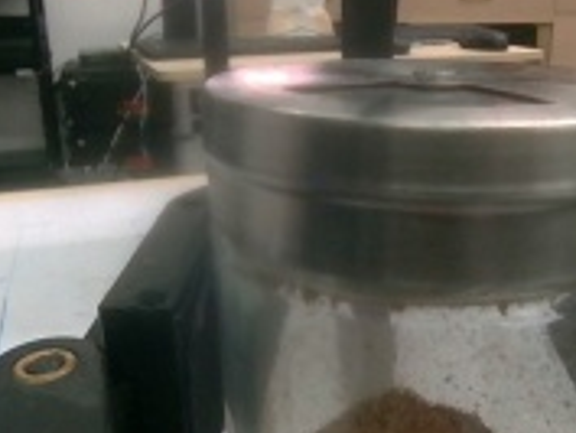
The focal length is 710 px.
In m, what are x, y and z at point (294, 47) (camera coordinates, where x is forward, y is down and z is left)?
(1.411, -0.340, -0.015)

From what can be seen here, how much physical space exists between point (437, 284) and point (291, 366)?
0.059 ft

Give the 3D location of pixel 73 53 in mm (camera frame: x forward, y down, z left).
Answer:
(2935, -667, 870)

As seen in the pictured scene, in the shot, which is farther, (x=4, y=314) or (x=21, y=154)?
(x=21, y=154)

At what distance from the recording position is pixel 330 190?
6.2 cm

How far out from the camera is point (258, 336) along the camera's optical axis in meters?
0.073

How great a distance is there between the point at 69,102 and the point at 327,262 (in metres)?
2.776

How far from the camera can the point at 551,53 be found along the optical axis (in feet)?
8.705

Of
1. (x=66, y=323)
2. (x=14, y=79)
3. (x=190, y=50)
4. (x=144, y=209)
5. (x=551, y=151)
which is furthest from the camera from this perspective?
(x=14, y=79)

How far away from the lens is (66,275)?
28.8cm

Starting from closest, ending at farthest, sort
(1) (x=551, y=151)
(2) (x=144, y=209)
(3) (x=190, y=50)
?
(1) (x=551, y=151) → (2) (x=144, y=209) → (3) (x=190, y=50)

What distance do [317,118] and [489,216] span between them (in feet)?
0.056

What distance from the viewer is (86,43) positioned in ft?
9.612

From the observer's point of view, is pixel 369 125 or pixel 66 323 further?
pixel 66 323

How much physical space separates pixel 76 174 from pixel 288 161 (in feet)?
9.088

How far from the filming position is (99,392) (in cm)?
6.8

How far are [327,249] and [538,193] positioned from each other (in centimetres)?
1.9

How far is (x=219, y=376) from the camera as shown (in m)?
0.087

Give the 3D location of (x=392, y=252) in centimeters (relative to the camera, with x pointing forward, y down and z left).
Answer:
(6.2, 0.3, -0.9)

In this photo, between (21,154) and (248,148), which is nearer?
(248,148)

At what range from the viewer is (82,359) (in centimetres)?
7.3

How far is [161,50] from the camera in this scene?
1.380 metres
